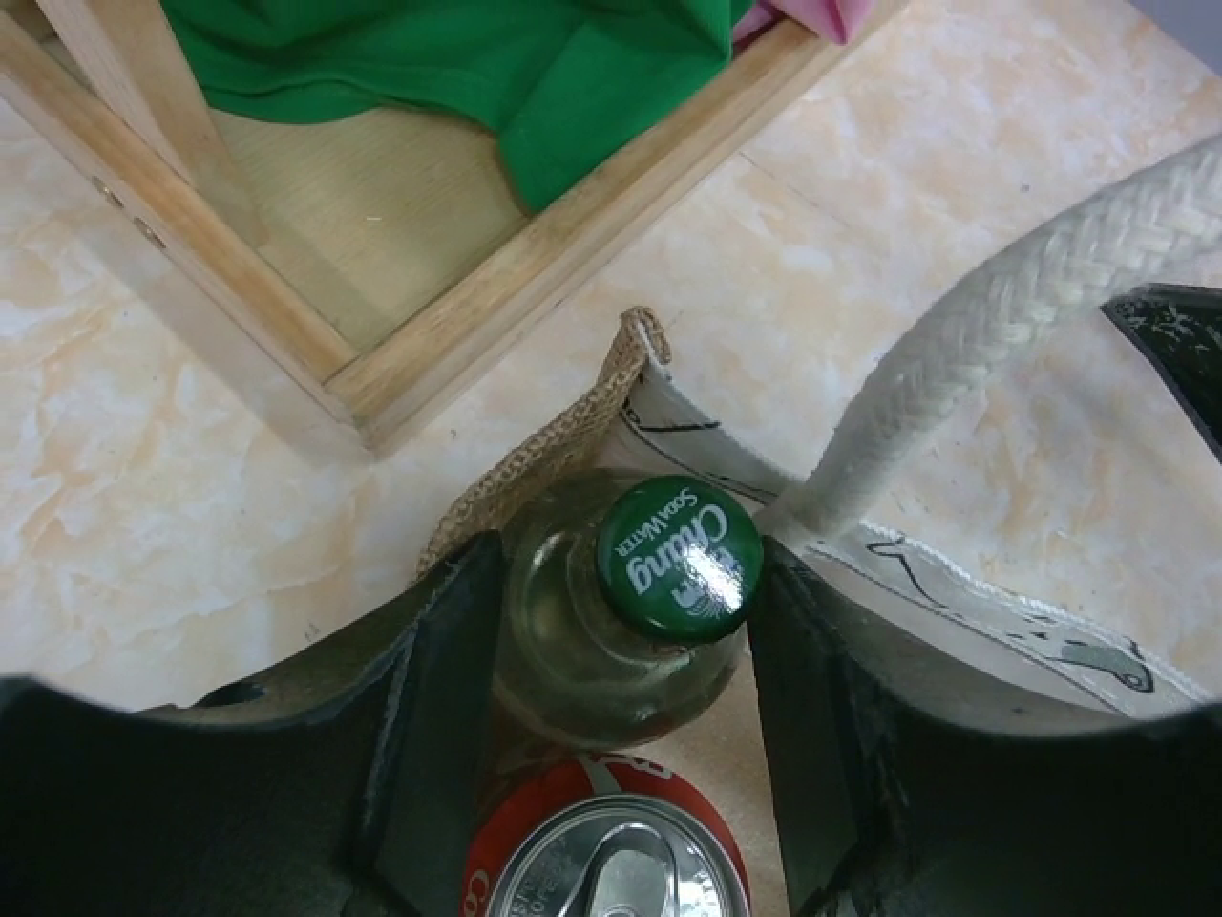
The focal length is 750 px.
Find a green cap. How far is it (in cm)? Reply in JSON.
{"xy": [680, 549], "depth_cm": 11.1}
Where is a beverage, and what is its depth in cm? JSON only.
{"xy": [634, 568], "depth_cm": 10.9}
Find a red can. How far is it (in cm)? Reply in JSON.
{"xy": [608, 831], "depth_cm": 14.9}
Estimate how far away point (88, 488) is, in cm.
25.7
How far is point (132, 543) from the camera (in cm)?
25.4
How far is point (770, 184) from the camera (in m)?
0.348
